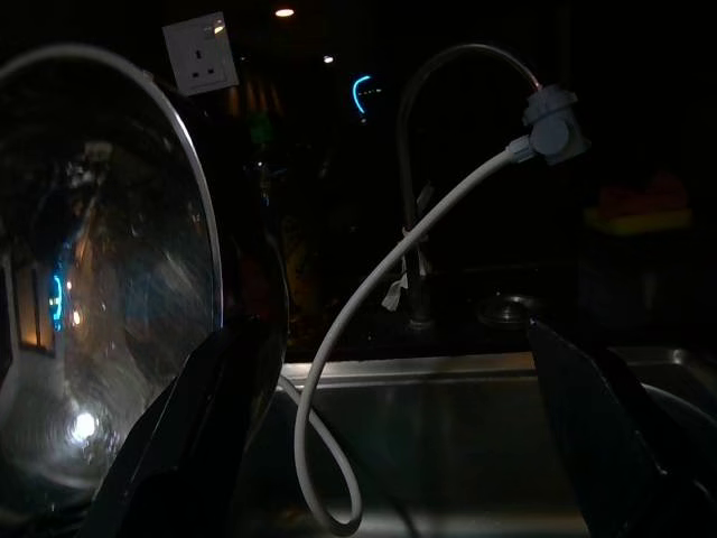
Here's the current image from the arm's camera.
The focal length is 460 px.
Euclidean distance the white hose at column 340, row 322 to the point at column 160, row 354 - 23 centimetres
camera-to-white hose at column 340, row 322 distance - 40 centimetres
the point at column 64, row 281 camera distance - 19 centimetres
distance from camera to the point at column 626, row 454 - 7 centimetres
